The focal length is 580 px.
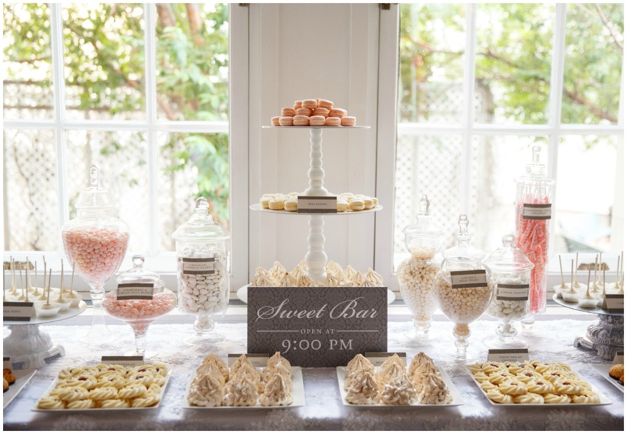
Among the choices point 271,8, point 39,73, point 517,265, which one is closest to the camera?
point 517,265

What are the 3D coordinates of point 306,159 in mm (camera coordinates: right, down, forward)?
(-24, -194, 1940)

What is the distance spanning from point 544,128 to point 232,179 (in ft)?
3.60

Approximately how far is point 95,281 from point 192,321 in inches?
13.2

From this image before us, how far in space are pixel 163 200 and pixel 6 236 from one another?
72 centimetres

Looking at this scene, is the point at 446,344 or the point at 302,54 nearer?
the point at 446,344

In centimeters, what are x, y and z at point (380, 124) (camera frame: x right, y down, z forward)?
(22, -31, 191)

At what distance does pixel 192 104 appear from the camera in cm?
297

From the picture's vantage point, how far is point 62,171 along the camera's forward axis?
199cm

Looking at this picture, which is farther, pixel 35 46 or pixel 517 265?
pixel 35 46

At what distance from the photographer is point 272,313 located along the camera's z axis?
4.63ft

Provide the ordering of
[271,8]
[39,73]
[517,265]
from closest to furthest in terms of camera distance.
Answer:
[517,265] → [271,8] → [39,73]

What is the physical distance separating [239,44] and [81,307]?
94 cm

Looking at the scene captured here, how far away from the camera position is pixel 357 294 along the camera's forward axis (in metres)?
1.41

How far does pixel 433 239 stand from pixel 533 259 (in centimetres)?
30

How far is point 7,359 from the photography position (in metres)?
1.38

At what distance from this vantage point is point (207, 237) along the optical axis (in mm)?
1534

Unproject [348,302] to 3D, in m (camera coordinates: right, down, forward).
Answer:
(0.09, 0.21, 1.42)

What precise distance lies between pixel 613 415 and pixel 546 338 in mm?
426

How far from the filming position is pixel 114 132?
238cm

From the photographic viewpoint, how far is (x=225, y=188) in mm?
2777

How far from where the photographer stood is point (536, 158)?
163cm

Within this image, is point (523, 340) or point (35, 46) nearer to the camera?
point (523, 340)
